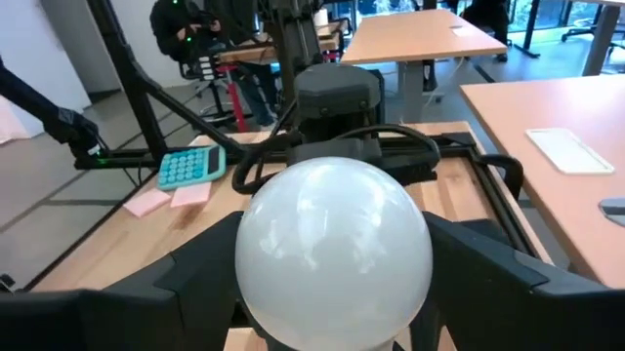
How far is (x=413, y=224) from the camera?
9.0cm

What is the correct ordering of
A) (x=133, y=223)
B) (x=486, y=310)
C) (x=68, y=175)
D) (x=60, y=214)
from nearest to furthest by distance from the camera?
(x=486, y=310) < (x=133, y=223) < (x=60, y=214) < (x=68, y=175)

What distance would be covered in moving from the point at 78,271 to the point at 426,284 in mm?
626

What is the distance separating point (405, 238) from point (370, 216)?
0.011m

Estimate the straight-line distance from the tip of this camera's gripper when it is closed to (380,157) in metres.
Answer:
0.086

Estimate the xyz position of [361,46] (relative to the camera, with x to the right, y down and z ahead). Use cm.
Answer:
(33.0, -82.5, 204.3)

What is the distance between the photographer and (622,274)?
0.391 meters

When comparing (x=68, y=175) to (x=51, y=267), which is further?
(x=68, y=175)

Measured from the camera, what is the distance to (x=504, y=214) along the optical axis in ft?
1.634

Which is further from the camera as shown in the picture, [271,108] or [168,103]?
[271,108]

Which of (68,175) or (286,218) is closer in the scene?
(286,218)

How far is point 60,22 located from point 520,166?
597.7cm

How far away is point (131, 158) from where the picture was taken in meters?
0.889

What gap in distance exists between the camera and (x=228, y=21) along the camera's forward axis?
8.205ft

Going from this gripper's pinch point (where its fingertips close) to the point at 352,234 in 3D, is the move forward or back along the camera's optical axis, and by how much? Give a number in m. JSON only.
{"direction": "back", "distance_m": 0.026}

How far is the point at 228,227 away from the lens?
0.093 metres

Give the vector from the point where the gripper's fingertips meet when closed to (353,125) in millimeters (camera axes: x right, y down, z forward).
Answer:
(19, -53, 115)

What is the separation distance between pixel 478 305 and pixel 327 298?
0.035 m

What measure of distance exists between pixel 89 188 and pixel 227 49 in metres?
1.712

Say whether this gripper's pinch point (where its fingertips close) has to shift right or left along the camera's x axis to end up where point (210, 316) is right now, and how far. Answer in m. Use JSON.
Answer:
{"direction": "left", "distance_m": 0.035}

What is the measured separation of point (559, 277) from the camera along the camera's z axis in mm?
62

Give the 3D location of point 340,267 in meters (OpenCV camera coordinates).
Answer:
(0.008, 0.024, 0.081)

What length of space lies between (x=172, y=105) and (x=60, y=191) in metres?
2.795

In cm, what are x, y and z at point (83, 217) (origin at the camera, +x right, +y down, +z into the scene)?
(-170.0, 32.9, 235.2)

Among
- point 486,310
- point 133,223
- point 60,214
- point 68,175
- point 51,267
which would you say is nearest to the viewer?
point 486,310

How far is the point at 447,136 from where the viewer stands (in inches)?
29.08

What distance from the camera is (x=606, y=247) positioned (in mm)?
429
